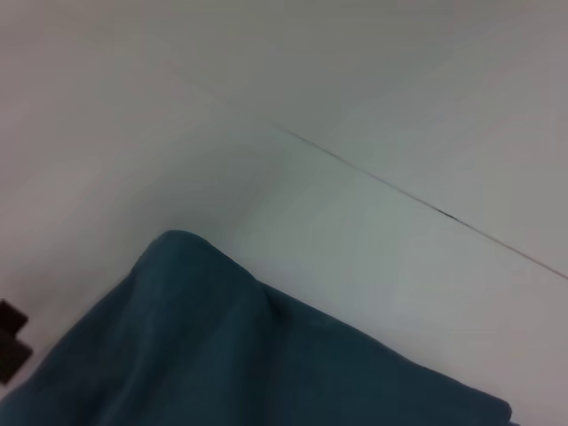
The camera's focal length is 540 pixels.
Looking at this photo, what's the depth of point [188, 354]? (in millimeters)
~332 mm.

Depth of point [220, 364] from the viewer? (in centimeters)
~32.7 cm.

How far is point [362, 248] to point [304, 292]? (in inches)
~2.3 in.

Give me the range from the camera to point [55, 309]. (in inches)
~13.9 in.

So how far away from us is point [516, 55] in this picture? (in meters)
~0.563 m.

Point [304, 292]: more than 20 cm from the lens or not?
Yes.

